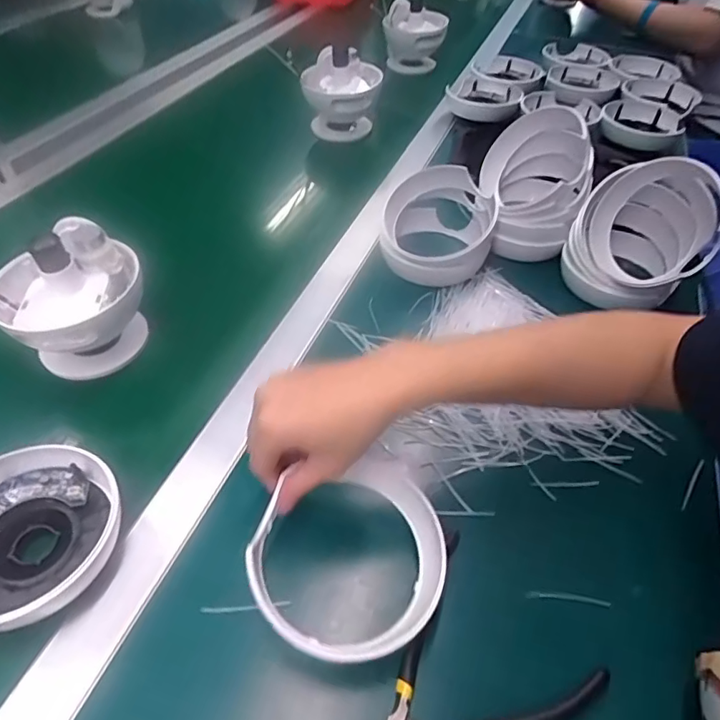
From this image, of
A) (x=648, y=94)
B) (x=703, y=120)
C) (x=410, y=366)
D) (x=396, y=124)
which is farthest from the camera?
(x=703, y=120)

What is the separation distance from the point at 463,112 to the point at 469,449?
584 mm

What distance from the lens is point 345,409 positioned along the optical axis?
298mm

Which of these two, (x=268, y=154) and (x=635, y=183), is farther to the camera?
(x=268, y=154)

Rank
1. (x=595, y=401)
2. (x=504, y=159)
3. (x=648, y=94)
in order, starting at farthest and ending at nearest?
(x=648, y=94) → (x=504, y=159) → (x=595, y=401)

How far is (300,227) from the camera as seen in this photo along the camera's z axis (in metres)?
0.847

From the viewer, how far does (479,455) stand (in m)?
0.409

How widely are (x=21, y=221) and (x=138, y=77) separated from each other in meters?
0.655

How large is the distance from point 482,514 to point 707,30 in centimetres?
113.0

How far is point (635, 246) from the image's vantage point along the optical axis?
1.927 ft

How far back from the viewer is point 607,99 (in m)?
0.806

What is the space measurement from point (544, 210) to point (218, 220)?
536 millimetres

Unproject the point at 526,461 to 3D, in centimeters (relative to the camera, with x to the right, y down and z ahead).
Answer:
(13.0, 8.0, 40.6)

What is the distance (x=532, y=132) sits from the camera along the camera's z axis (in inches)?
22.34

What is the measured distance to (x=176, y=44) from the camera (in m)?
1.511

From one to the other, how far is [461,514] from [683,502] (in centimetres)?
16.8

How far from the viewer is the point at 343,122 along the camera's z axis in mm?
796

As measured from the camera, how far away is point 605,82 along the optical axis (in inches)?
32.92

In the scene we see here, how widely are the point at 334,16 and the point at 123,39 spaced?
1.589ft

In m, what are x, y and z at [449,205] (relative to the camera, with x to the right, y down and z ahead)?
(0.101, -0.176, 0.591)

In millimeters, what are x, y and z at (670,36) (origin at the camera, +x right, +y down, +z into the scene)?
(599, -624, 1001)

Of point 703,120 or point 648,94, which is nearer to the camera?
point 648,94

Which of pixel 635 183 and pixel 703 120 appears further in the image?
pixel 703 120
